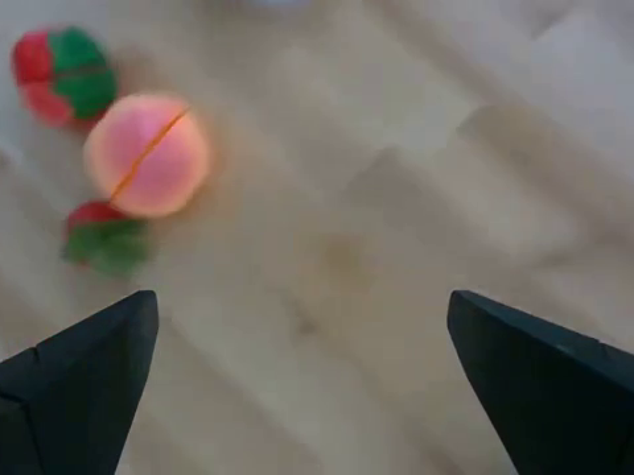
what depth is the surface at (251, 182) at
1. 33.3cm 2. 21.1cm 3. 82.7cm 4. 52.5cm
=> 2. 21.1cm
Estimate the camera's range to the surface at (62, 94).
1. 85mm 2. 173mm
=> 2. 173mm
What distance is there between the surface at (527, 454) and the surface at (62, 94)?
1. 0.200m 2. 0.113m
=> 1. 0.200m
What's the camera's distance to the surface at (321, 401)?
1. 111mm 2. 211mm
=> 2. 211mm
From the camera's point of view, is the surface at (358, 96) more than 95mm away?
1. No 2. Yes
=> 2. Yes
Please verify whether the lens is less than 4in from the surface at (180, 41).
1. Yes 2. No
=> 2. No
